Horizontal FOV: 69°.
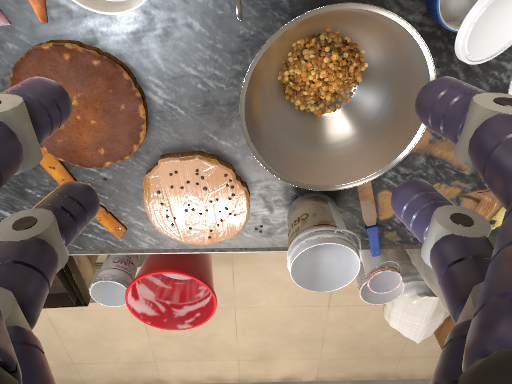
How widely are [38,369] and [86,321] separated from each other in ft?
8.65

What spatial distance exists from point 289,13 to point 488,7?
0.26 m

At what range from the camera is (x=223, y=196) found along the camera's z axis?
0.70 meters

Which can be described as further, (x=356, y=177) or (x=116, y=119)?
(x=116, y=119)

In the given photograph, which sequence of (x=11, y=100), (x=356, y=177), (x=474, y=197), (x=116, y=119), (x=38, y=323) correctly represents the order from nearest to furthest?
(x=11, y=100)
(x=356, y=177)
(x=116, y=119)
(x=474, y=197)
(x=38, y=323)

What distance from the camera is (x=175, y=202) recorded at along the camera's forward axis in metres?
0.70

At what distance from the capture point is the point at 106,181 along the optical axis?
700 millimetres

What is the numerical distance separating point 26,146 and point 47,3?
1.627ft

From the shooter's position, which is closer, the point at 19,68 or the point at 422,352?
the point at 19,68

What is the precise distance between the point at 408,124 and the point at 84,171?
1.847 feet

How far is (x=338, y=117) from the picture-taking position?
0.62 metres

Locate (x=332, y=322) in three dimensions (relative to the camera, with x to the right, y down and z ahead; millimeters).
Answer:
(510, 870, 2466)

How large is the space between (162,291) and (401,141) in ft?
4.24

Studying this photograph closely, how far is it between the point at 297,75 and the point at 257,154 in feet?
0.47

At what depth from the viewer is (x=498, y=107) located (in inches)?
5.63

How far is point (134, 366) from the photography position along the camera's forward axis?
2.73m

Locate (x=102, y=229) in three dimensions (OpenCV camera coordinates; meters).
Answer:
(-0.319, 0.078, 0.768)

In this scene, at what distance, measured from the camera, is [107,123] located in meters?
0.61

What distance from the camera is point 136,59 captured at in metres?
0.57

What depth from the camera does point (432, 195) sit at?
199 mm

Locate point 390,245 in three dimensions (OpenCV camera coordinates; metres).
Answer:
(0.294, 0.117, 0.809)

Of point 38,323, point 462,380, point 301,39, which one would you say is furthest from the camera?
point 38,323

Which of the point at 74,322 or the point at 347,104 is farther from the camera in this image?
the point at 74,322
